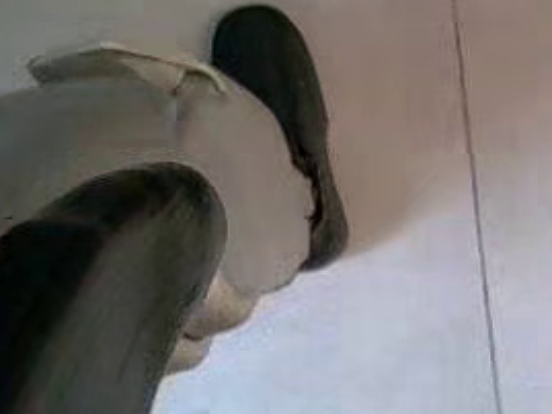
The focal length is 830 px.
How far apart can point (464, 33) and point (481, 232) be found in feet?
0.477

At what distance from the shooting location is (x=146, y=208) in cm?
9.1

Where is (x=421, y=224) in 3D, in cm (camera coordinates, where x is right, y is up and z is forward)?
(10.7, -1.3, 60.6)

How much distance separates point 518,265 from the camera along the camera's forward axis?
59.6 centimetres

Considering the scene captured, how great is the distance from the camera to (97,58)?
0.285m

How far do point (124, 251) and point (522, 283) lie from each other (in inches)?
21.81

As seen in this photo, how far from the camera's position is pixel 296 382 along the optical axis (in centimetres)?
65.7

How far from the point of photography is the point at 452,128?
1.910 feet

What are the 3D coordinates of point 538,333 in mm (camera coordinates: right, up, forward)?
(194, -94, 606)

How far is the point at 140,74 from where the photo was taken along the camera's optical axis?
0.288 m

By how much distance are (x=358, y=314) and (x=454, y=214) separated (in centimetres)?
10.7

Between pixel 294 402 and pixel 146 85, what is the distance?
0.472 meters

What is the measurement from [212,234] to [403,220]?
1.657ft

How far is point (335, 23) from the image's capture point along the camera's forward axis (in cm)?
58.0

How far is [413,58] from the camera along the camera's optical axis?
1.885ft

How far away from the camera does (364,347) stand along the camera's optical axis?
638 mm

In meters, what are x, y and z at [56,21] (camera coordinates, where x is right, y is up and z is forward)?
(-0.158, 0.136, 0.623)
